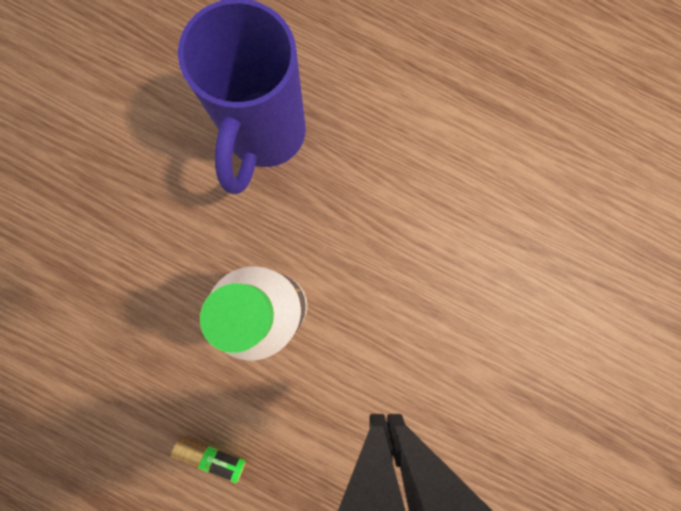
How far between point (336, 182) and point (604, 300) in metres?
0.237

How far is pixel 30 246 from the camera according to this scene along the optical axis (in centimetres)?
25.6

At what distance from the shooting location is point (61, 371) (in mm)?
248

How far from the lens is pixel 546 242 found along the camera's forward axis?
0.900 feet

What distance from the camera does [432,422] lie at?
25.5cm

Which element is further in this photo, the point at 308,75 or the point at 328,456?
the point at 308,75

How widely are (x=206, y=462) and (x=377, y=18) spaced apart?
37.2 cm

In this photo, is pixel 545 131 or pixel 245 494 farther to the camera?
pixel 545 131

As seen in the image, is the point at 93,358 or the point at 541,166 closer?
the point at 93,358

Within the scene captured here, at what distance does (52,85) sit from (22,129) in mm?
42

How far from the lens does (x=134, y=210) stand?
10.34 inches

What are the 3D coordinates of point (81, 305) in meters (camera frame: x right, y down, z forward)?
(-0.195, 0.037, 0.253)

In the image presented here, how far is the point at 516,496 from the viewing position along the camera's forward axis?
25.2cm

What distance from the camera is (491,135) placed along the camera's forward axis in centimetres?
28.2

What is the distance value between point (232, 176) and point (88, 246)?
14.3 centimetres

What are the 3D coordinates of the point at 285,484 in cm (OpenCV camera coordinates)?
(-4.0, 16.8, 24.6)

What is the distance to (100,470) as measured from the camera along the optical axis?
24.2 centimetres
